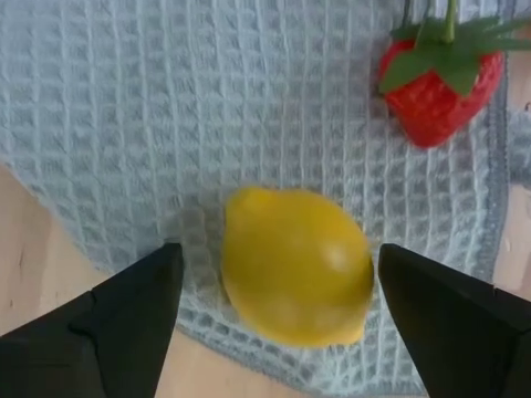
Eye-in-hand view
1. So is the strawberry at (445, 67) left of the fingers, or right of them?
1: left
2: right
2
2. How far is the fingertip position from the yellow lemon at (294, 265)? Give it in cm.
1.5 centimetres
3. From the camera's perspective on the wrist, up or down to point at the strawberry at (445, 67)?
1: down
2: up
2
